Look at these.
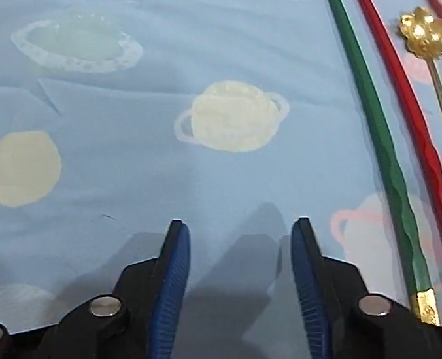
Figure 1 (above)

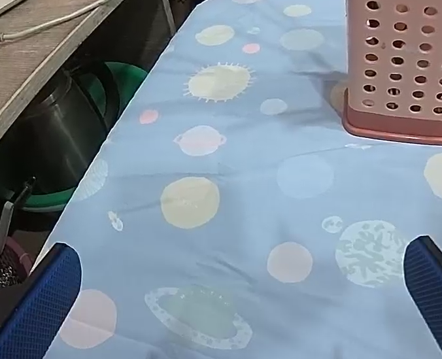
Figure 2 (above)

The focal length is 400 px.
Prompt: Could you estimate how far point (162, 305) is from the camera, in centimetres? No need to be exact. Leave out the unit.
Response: 25

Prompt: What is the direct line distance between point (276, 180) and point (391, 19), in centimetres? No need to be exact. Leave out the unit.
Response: 14

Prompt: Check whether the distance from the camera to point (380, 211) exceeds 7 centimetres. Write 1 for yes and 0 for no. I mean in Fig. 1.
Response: 1

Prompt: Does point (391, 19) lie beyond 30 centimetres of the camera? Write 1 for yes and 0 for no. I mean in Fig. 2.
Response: 0

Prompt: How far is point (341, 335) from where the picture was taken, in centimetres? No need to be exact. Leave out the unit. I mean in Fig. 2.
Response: 22

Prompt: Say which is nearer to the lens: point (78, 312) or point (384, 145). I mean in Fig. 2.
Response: point (78, 312)

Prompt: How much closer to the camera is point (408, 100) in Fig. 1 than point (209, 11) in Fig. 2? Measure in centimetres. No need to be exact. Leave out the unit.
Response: 34

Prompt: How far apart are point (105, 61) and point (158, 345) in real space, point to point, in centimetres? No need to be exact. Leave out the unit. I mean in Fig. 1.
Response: 13

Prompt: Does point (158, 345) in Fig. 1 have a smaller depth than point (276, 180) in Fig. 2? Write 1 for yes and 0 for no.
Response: 1

